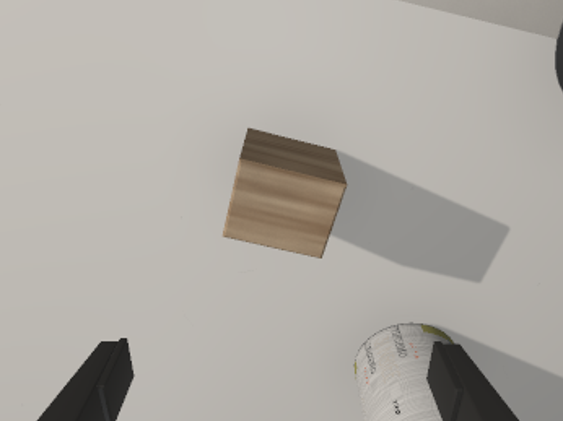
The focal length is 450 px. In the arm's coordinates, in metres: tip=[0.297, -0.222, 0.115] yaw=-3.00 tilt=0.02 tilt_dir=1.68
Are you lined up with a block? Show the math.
Block: at (285, 194)
Going straight down, the gripper lands at: (282, 220)
Gap right in the image ≈ 0.001 m
Gap up in the image ≈ 0.013 m
Image right, in the arm's axes = (cos(yaw), sin(yaw)) = (cos(-3.00), sin(-3.00)) = (-0.990, -0.141)
Image up, in the arm's axes = (-sin(yaw), cos(yaw)) = (0.141, -0.990)
Move = gap right × image right + gap up × image up = 0.001 × (-0.990, -0.141) + 0.013 × (0.141, -0.990) = (0.001, -0.013) m
New position = tip + move = (0.297, -0.222) + (0.001, -0.013) = (0.298, -0.235) m
Length of the move = √(0.001² + (-0.013)²) = 0.013 m
Lined up (within 0.02 m)? 0.013 < 0.02, so yes
